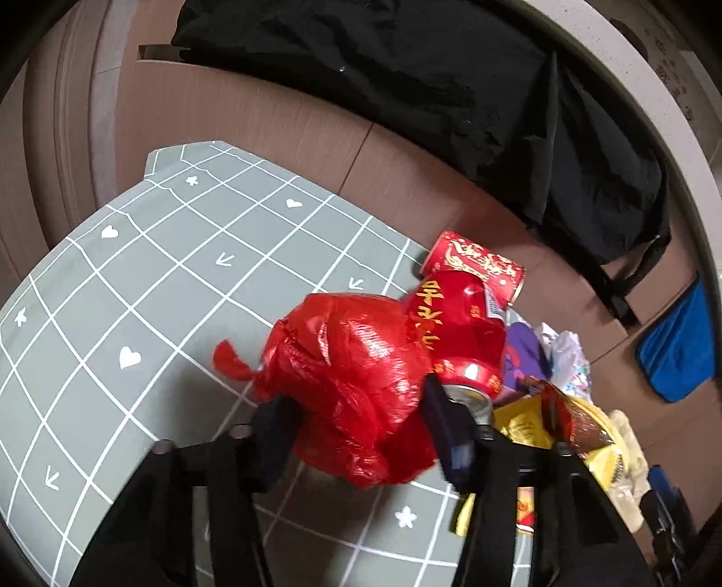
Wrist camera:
In this photo, of the spot at 272,197 and the spot at 217,225, the more distant one is the spot at 272,197.
The estimated depth of the spot at 329,115 from the camera is 9.2 inches.
From the look of it, the spot at 157,233 is 6.5 inches from the camera.
